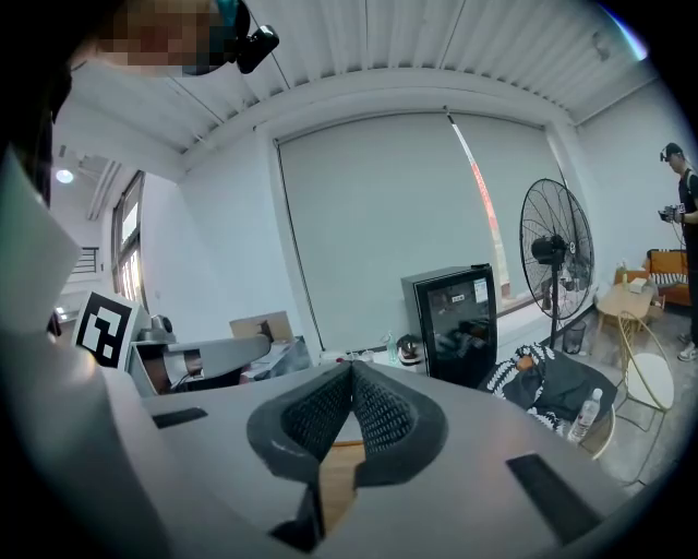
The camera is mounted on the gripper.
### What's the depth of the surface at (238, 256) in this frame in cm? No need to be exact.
119

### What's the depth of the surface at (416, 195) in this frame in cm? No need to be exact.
124

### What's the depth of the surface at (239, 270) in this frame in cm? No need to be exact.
120

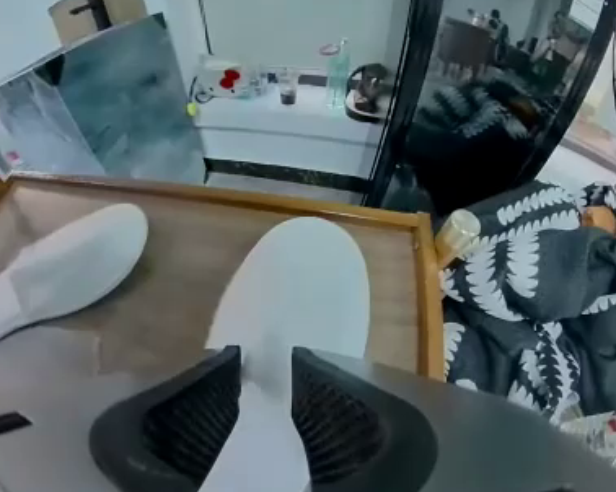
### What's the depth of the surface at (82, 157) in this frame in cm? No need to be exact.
51

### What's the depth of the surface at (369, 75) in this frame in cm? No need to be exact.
83

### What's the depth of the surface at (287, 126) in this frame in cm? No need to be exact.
97

